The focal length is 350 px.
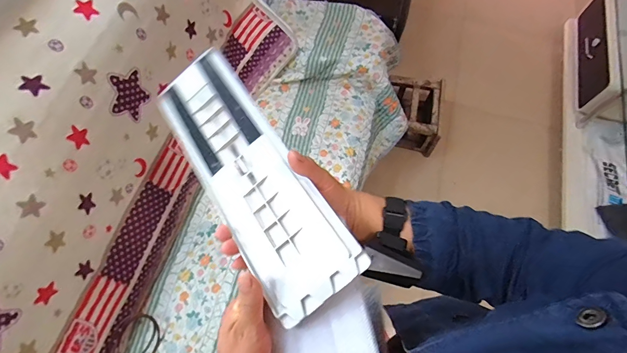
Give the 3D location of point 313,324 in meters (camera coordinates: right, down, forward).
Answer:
(0.000, 0.143, 0.337)

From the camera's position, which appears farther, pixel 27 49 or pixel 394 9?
pixel 394 9

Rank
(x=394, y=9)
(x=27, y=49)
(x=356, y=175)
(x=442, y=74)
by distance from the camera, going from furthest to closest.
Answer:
1. (x=442, y=74)
2. (x=394, y=9)
3. (x=356, y=175)
4. (x=27, y=49)

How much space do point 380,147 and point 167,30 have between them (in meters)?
0.826

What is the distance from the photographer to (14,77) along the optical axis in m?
0.694

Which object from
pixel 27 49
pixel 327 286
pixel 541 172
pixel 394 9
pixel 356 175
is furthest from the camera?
pixel 541 172

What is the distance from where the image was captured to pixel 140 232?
951mm

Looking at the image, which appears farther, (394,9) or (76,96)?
(394,9)

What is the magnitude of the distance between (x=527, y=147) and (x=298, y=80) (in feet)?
3.671

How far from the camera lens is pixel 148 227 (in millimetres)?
973

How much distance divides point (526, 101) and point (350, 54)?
101.7 cm

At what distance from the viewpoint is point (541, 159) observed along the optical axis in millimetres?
1579

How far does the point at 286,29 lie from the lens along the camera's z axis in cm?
115.5

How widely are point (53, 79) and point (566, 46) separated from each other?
6.384 ft

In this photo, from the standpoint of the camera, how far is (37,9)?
0.739 meters

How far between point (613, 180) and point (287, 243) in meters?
1.643

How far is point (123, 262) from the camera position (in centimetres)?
91.0

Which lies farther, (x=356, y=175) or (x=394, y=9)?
(x=394, y=9)

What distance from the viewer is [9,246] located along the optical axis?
2.187 ft

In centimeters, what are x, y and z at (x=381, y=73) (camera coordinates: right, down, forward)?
(23.0, -34.7, 117.9)

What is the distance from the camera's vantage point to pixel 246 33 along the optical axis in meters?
1.157

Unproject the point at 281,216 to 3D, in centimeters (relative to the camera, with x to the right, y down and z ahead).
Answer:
(-3.2, 4.1, 36.0)

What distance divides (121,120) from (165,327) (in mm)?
549
